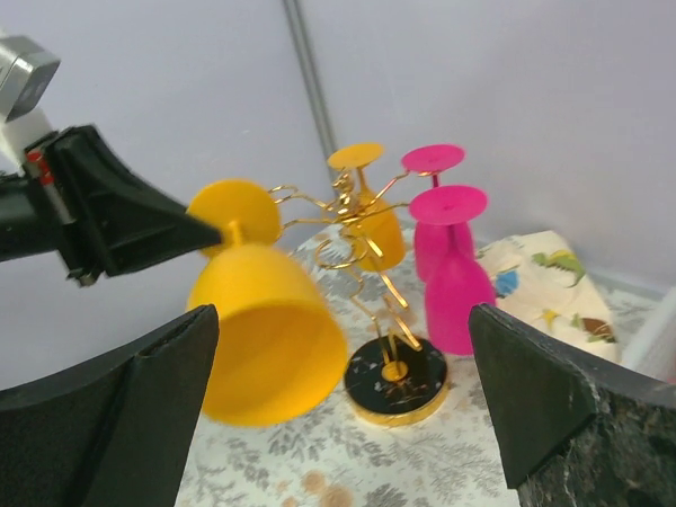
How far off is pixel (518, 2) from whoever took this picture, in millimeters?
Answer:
That's 599 mm.
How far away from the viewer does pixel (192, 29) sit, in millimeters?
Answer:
801 mm or so.
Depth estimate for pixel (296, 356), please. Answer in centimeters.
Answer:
About 24.1 cm.
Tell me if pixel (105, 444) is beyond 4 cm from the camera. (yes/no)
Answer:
yes
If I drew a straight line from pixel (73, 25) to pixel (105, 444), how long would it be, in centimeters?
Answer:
Somewhere around 80.9 cm.
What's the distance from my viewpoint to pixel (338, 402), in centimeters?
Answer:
Maybe 63.7 cm.
